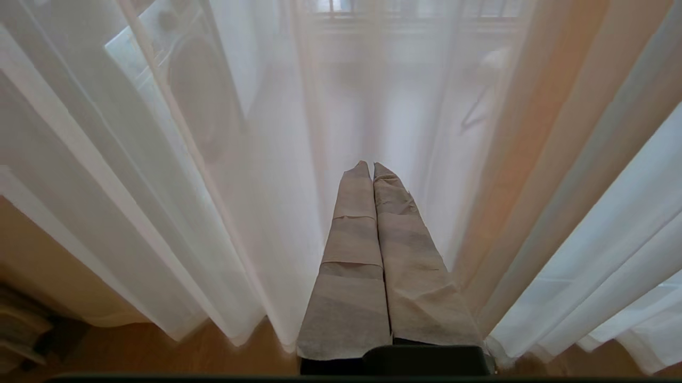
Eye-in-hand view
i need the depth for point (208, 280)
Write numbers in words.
nine hundred seventy-six millimetres
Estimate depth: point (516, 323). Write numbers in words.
nine hundred twenty-seven millimetres
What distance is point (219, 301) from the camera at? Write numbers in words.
one thousand thirty-nine millimetres
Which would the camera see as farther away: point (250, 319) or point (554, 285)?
point (250, 319)
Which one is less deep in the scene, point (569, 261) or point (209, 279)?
point (569, 261)
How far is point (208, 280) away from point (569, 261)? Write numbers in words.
eight hundred ninety-one millimetres
